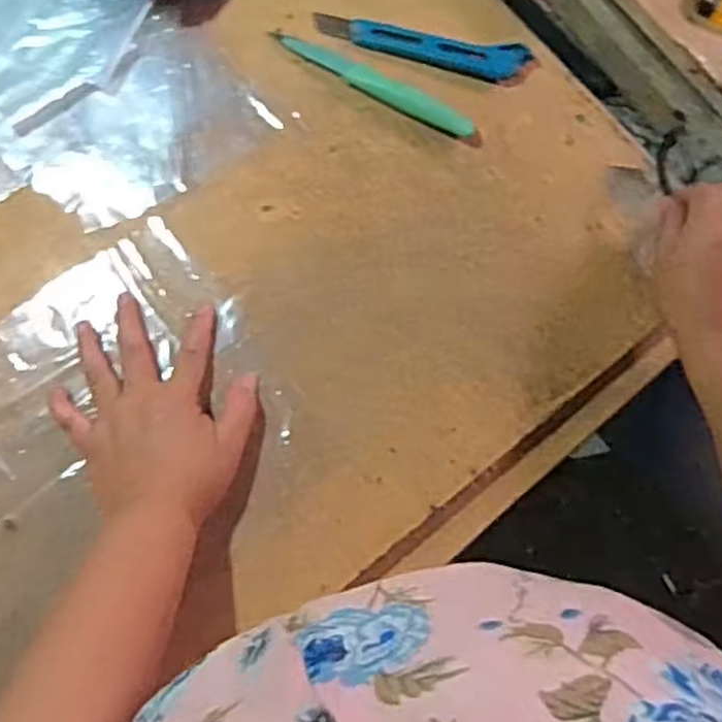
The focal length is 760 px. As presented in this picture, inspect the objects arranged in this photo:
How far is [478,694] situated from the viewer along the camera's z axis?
26.3 cm

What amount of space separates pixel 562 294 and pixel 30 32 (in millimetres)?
444

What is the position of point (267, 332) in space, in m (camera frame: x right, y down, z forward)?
(-0.065, -0.026, 0.517)

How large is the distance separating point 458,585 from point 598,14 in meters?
0.459

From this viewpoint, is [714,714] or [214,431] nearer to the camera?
[714,714]

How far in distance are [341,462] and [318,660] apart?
0.693 feet

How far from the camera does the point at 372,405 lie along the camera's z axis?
0.514m

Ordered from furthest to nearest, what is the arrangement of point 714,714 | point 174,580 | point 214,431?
point 214,431
point 174,580
point 714,714

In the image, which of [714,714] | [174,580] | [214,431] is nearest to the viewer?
[714,714]

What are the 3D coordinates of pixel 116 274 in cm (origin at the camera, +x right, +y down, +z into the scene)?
(-17.3, -6.6, 52.1)

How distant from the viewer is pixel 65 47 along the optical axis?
0.538 meters

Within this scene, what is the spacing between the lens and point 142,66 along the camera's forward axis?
54.1cm

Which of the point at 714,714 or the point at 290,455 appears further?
the point at 290,455

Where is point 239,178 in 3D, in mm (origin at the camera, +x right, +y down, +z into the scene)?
(-90, -139, 537)

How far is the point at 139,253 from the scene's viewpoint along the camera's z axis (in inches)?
20.74

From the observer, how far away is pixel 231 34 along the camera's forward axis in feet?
1.801

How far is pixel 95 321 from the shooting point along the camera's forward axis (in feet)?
1.683

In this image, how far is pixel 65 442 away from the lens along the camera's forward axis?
496mm

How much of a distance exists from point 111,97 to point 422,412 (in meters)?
0.325

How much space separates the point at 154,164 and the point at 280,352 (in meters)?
0.170

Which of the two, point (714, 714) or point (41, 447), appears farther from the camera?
point (41, 447)

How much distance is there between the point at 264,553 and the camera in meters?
0.497

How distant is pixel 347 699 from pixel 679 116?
1.559 feet
